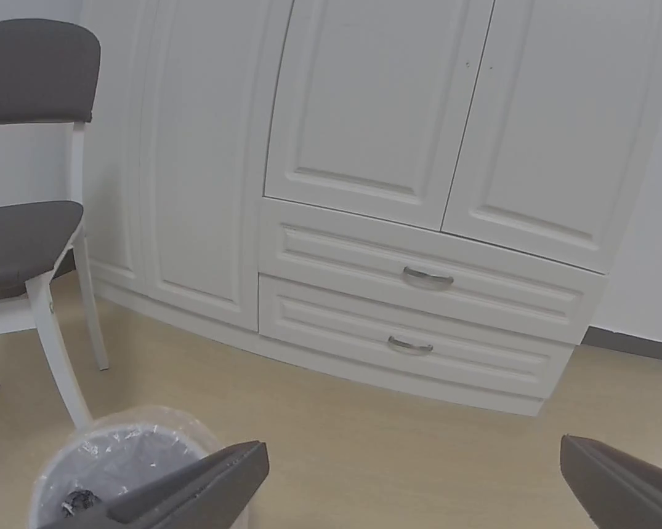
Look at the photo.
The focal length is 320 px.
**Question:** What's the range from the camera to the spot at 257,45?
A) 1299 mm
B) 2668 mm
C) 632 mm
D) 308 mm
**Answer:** C

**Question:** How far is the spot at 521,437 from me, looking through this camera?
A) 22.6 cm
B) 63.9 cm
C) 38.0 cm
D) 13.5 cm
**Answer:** B

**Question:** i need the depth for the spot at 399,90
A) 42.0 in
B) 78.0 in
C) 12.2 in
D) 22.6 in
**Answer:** D

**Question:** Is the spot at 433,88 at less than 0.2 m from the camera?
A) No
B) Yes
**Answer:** A

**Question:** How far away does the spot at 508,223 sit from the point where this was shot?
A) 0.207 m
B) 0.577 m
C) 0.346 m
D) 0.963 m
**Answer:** B

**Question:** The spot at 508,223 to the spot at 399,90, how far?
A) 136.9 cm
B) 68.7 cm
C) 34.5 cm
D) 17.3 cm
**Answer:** C

